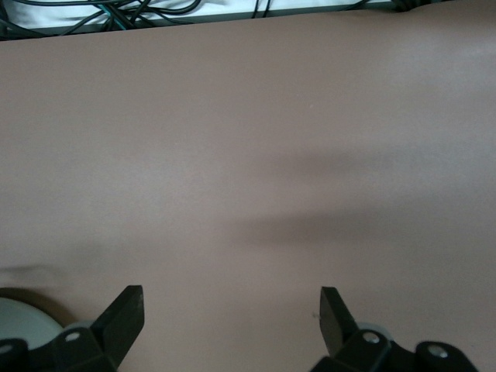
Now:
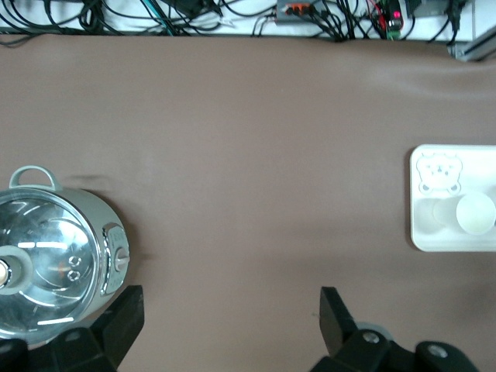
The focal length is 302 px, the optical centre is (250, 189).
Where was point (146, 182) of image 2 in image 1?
[107, 270]
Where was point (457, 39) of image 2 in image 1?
out of view
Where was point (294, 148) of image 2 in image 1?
[336, 199]
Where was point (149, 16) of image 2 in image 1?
[83, 1]
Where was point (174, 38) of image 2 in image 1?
[126, 33]
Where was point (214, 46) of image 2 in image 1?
[193, 40]
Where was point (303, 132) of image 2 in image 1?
[350, 171]
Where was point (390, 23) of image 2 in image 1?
out of view
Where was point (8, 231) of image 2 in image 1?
out of view
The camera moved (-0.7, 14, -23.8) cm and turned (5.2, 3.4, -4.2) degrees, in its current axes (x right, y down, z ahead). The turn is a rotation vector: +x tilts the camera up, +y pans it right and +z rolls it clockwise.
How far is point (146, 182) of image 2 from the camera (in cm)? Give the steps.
Match in image 1: (107, 270)
Lens distortion: small
Without the rotation = (107, 270) rotated by (-5.2, -3.4, 4.2) degrees = (73, 291)
Disparity in y = 291 − 182 = 109 px
Pixels from centre = 291 − 189 = 102 px
Depth = (focal length × move down − pixels from centre × move ahead) ÷ disparity = (302 × 14 − 102 × (-23.8)) ÷ 109 = (4228 − (-2427.6)) ÷ 109 = 6655.6 ÷ 109 = 61.1 cm
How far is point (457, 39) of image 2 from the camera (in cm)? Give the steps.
Match in image 1: out of view, so can't triangulate
Estimated depth ≈ 64.5 cm
